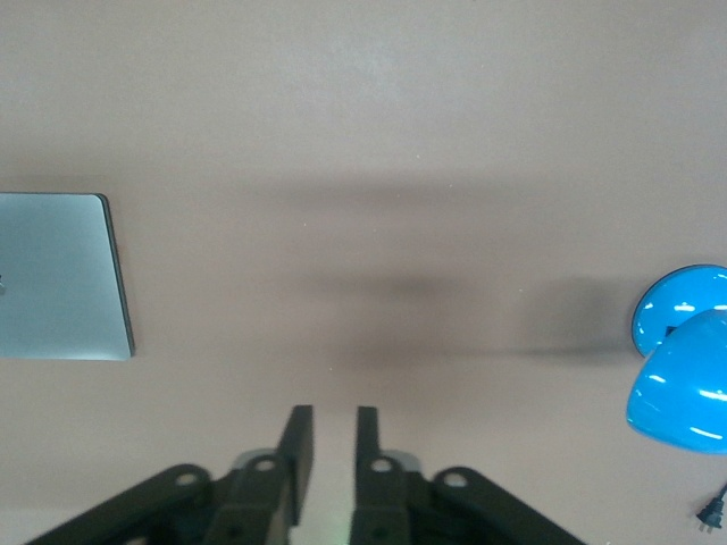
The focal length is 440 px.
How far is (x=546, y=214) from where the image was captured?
49.7 cm

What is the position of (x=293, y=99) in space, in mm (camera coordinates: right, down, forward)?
(-77, -185, 462)

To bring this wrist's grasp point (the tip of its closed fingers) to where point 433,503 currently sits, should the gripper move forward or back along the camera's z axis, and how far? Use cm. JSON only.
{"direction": "back", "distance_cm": 5.7}

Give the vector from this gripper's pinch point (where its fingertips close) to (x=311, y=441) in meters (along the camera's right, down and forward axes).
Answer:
(-0.013, 0.013, 0.027)

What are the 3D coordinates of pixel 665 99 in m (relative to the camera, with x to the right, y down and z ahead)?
(0.312, -0.183, 0.455)

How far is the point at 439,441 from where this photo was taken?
600mm

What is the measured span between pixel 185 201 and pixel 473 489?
47.7 cm

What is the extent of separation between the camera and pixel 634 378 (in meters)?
0.564

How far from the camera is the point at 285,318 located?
545 millimetres

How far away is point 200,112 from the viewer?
0.468m

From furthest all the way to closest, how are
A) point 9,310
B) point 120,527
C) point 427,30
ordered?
1. point 9,310
2. point 427,30
3. point 120,527

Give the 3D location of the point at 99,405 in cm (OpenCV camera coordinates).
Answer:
(-36.3, 17.9, 59.2)

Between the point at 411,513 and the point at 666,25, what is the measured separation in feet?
1.748

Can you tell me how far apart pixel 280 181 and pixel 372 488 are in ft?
1.395

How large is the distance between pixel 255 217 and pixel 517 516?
1.489ft

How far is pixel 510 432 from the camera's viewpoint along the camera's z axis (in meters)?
0.594

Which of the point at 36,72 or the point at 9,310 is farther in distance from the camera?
the point at 9,310

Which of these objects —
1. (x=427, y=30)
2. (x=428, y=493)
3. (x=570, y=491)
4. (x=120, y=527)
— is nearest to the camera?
(x=120, y=527)

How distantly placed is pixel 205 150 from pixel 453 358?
0.385 metres

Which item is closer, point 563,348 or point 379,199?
point 379,199

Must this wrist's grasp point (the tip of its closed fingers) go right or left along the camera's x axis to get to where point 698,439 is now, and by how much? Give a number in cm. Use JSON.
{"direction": "right", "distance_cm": 25.2}

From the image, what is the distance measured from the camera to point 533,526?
9.4 cm

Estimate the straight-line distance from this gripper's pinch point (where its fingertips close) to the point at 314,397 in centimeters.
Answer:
43.4

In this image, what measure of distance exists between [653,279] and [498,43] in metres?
0.328

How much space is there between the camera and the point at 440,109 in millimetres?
463

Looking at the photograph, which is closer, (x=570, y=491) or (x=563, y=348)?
(x=563, y=348)

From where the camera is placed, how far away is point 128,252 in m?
0.520
